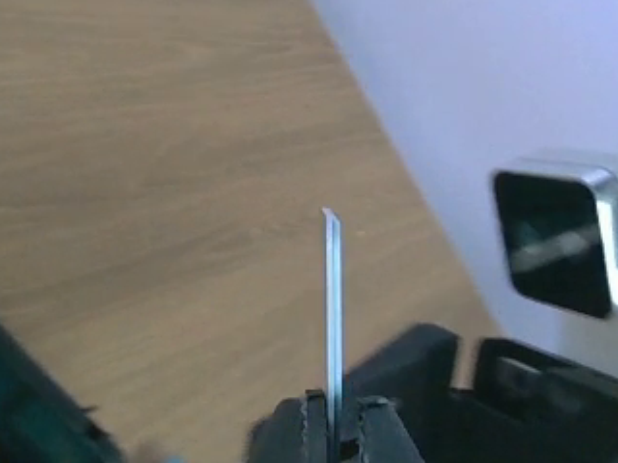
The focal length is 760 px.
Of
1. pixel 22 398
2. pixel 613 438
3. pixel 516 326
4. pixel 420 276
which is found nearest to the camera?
pixel 613 438

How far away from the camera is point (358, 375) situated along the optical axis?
0.749 feet

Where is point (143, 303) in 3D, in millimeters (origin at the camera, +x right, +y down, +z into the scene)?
(-100, 43, 468)

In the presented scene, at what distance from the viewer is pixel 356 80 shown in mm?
767

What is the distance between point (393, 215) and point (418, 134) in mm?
142

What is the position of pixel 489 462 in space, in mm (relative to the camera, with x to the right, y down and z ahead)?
(54, 68, 228)

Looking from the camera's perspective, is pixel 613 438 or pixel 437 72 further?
pixel 437 72

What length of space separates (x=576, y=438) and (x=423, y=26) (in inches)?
24.71

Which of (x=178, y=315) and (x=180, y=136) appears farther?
(x=180, y=136)

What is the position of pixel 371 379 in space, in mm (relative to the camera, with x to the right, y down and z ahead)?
(18, 43, 225)

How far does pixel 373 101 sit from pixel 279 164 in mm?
244

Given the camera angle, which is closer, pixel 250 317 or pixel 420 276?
pixel 250 317

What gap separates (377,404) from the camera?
3.58 inches

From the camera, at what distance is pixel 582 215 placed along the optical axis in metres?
0.20

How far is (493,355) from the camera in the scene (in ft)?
0.83

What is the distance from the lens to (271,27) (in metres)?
0.71

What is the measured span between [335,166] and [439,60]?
190 mm

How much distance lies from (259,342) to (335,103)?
0.941ft

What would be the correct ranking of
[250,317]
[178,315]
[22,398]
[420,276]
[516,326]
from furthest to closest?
[516,326], [420,276], [250,317], [178,315], [22,398]

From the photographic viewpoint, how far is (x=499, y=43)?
727mm

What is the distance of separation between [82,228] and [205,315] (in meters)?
0.10

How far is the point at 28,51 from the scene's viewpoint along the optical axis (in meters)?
0.50

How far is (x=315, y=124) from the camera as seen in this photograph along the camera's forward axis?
68.2 centimetres
